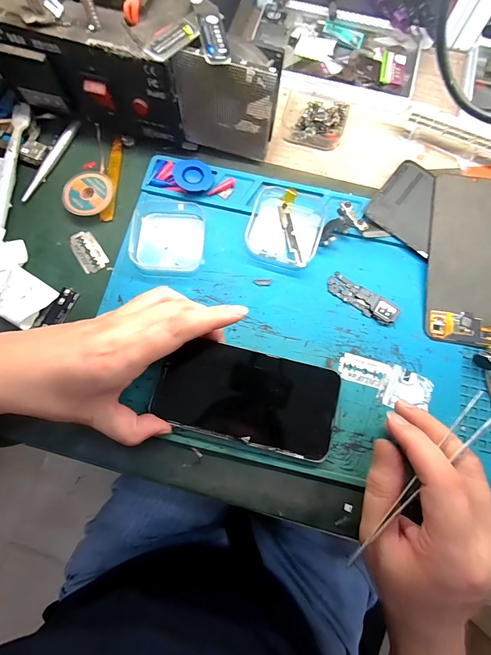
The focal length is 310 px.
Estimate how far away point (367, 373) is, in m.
0.252
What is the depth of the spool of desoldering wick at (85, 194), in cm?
28.5
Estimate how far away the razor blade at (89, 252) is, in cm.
27.8
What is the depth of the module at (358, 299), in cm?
26.8
